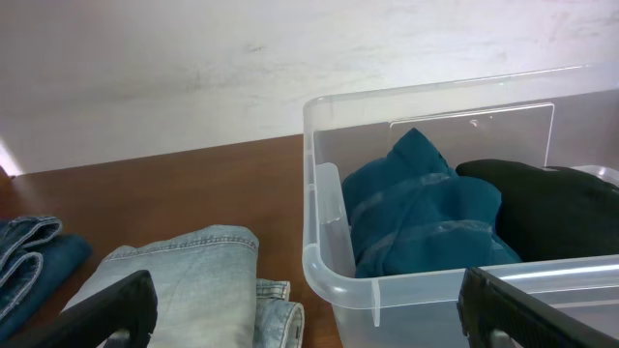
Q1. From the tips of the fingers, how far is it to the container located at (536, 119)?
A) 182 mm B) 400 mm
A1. B) 400 mm

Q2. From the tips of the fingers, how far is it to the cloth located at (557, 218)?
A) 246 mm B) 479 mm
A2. A) 246 mm

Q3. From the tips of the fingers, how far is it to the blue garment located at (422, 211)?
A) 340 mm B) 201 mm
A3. B) 201 mm

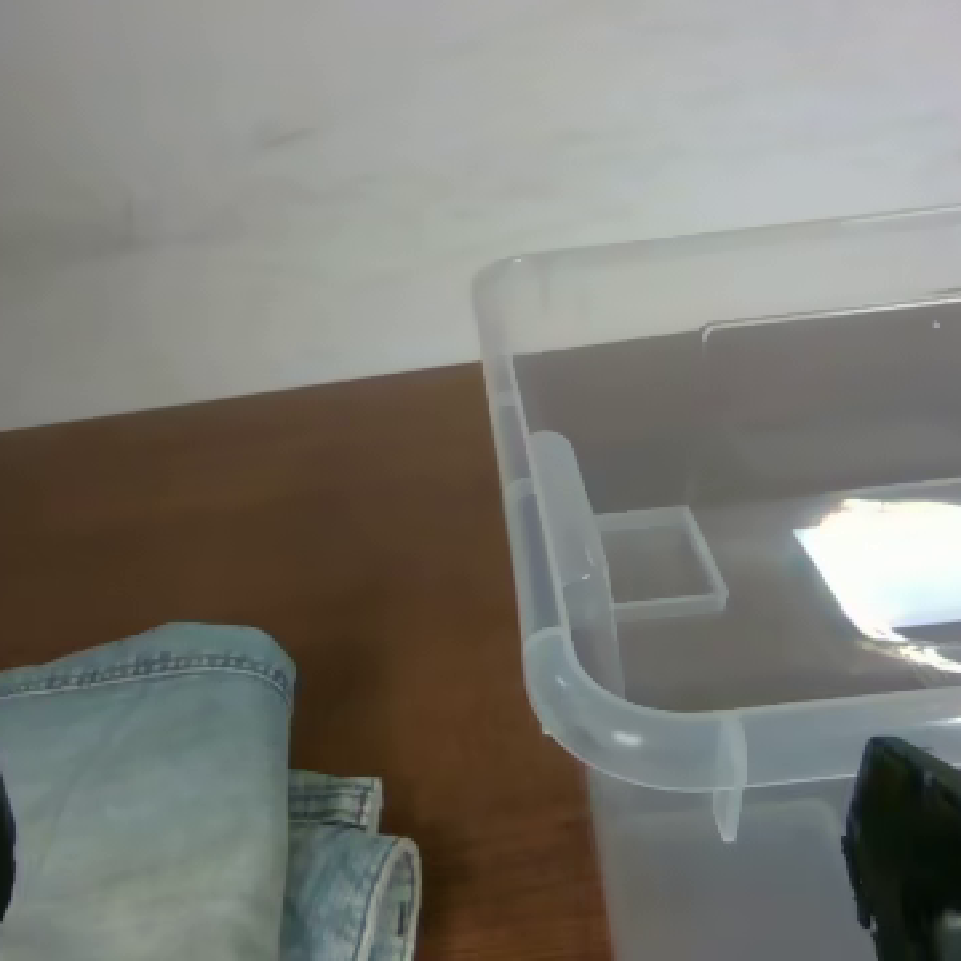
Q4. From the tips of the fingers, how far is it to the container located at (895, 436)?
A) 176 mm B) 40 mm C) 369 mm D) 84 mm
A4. C) 369 mm

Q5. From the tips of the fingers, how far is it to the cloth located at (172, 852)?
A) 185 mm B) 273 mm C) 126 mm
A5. A) 185 mm

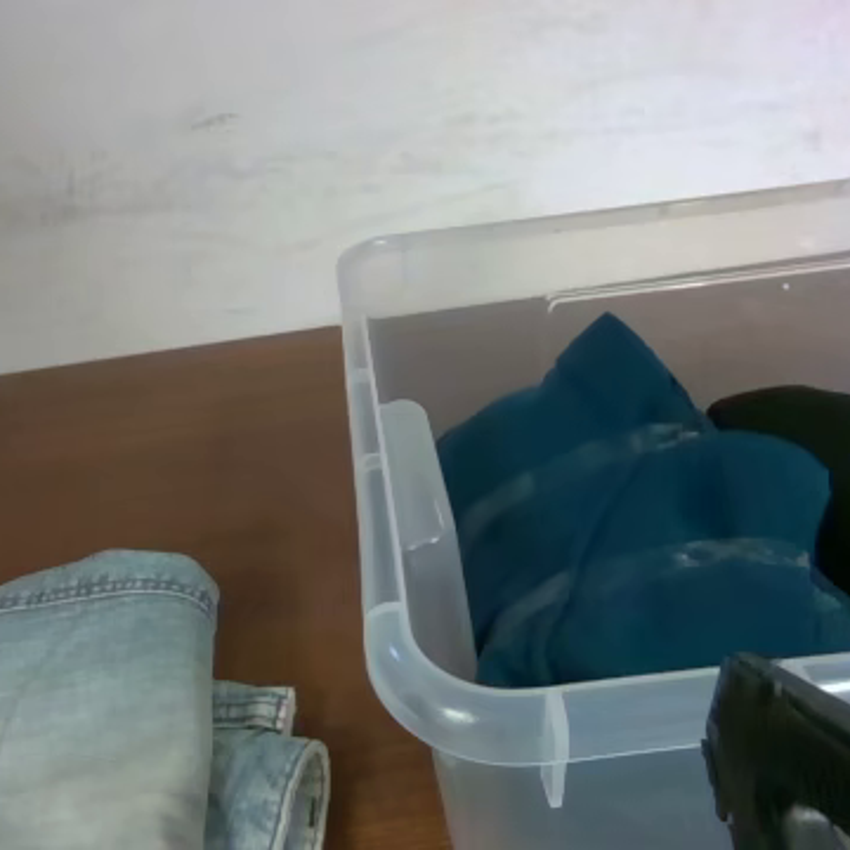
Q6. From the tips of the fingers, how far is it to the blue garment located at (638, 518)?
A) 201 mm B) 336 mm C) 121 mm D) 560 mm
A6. A) 201 mm

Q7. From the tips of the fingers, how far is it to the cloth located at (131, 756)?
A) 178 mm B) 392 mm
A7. A) 178 mm

